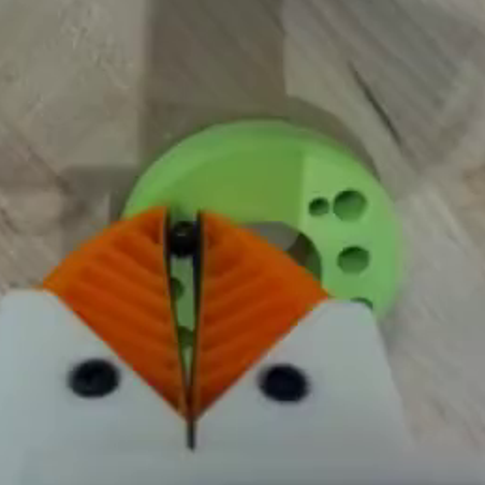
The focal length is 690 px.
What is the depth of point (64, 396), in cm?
13.6
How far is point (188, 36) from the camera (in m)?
0.198
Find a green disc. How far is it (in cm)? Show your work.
Pixel: (257, 169)
Edge pixels: (168, 153), (400, 244)
Size in pixels = √((400 − 168)² + (244 − 153)²) = 249 px
Physical size ≈ 7.5 cm
Distance = focal length × physical size ÷ size in pixels = 690 × 7.5 ÷ 249 = 20.8 cm
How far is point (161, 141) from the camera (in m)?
0.213
